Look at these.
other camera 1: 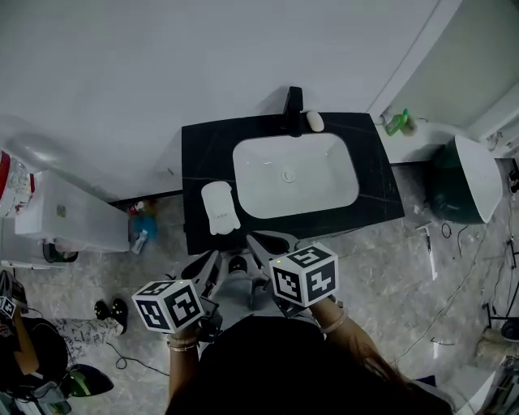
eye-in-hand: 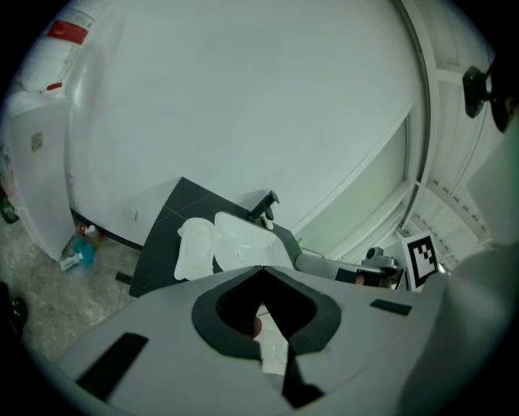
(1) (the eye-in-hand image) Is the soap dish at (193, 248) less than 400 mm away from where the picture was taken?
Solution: yes
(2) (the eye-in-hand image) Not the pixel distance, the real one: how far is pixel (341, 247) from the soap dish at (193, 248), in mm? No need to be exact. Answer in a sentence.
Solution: As the crow flies, pixel (341, 247) to the soap dish at (193, 248) is 2452 mm.
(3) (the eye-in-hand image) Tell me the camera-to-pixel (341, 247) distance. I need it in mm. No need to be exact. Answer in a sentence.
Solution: Pixel (341, 247) appears at a camera distance of 1960 mm.
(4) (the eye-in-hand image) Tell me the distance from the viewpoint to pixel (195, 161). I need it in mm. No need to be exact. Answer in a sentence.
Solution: The distance from the camera to pixel (195, 161) is 454 mm.
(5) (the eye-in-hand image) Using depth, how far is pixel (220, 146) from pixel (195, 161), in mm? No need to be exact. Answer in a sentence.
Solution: Going straight from pixel (220, 146) to pixel (195, 161) covers 121 mm.
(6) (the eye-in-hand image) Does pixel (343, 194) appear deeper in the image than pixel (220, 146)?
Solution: yes
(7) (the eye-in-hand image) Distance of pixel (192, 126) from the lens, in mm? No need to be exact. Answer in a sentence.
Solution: Pixel (192, 126) sits 369 mm from the camera.
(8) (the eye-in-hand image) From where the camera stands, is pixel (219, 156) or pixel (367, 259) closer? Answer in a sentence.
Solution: When pixel (219, 156) and pixel (367, 259) are compared by distance to the camera, the closer is pixel (367, 259).
